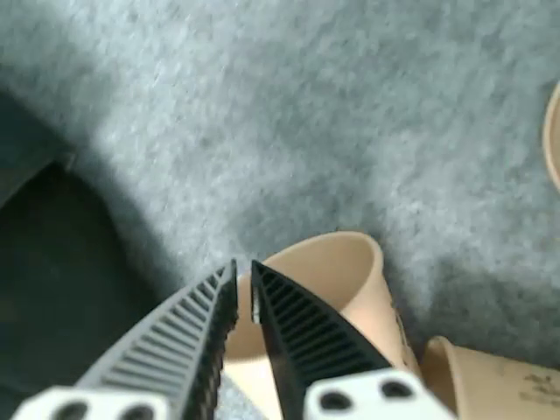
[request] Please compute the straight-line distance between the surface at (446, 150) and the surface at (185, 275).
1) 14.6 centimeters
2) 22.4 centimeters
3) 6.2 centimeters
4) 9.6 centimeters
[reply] 1)
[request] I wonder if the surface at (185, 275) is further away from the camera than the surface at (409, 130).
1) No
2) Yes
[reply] 2)
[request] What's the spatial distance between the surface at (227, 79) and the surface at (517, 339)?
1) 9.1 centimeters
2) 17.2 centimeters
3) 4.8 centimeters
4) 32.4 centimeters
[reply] 2)
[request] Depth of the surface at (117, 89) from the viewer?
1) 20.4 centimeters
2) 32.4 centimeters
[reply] 1)
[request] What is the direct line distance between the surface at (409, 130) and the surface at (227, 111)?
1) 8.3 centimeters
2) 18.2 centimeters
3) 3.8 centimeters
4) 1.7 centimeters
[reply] 1)
